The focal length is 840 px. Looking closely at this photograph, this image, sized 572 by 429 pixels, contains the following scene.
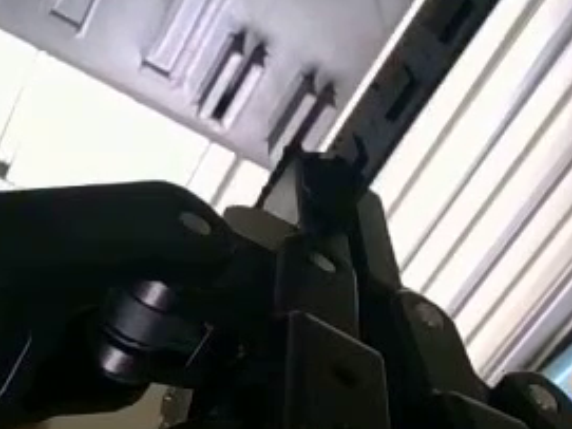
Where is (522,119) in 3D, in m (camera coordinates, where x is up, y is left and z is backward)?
(0.044, -0.111, -0.393)

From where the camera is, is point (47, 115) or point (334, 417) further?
point (47, 115)

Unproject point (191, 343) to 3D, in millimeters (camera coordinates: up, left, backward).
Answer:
(-17, 12, -108)

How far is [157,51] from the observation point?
1.192 feet

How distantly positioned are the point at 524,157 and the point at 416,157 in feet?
0.17

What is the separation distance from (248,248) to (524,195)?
31.7 centimetres

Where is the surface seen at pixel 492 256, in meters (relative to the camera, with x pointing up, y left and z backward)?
(-0.022, -0.106, -0.426)

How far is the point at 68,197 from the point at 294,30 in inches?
10.95

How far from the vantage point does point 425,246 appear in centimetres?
42.4

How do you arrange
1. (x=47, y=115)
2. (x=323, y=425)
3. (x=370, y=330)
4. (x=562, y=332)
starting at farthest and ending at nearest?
(x=562, y=332)
(x=47, y=115)
(x=370, y=330)
(x=323, y=425)

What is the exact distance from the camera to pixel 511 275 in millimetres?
431

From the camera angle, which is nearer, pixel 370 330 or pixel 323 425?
pixel 323 425

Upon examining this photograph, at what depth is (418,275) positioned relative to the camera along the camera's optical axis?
43.1 centimetres

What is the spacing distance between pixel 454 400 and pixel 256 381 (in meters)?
0.02

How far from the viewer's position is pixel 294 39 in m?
0.37

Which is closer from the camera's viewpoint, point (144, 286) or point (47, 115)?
point (144, 286)

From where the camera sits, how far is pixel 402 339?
0.384 feet

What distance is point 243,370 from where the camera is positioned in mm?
102

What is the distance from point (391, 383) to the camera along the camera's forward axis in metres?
0.11

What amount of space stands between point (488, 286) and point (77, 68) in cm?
23.1

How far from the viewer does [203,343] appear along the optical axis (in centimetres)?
10.9

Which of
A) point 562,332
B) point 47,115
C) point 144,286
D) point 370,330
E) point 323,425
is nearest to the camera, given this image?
point 323,425

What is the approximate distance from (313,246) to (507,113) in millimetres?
290
